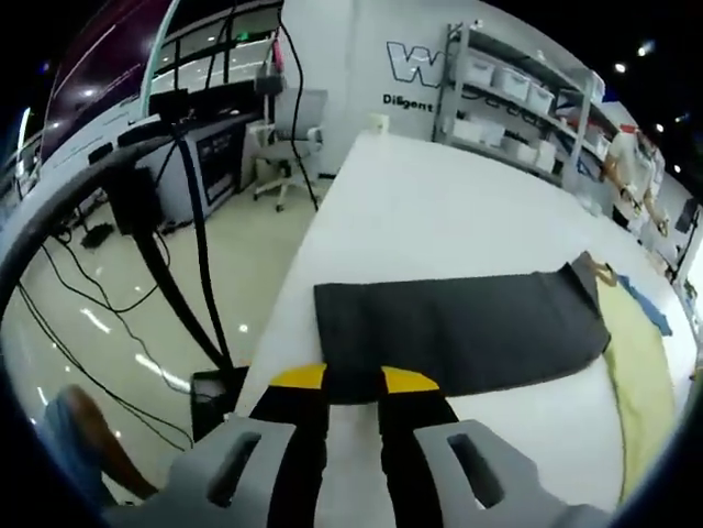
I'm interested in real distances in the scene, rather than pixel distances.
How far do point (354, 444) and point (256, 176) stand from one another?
8.329 ft

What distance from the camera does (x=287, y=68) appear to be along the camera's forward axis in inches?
62.58

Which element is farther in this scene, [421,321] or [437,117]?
[437,117]

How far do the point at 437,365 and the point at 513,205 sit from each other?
17.59 inches

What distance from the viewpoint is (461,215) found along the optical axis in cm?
33.0

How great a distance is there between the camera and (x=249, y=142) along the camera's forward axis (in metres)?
1.665

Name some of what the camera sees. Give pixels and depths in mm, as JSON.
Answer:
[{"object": "white table", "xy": [439, 209], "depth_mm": 334}]

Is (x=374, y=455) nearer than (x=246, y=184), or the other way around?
(x=374, y=455)

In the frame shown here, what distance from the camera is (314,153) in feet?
5.479

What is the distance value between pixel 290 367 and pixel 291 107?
2.195 metres

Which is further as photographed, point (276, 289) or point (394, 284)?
point (276, 289)

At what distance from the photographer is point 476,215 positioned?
13.41 inches

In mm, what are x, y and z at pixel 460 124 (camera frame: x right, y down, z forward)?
(904, -1190, 1611)

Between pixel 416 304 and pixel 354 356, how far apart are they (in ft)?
0.233

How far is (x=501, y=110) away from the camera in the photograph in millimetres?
1825

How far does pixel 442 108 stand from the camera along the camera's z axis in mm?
1922

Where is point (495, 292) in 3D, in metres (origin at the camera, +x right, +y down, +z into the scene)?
(0.141, 0.029, 0.204)

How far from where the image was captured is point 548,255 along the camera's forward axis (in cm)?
27.8
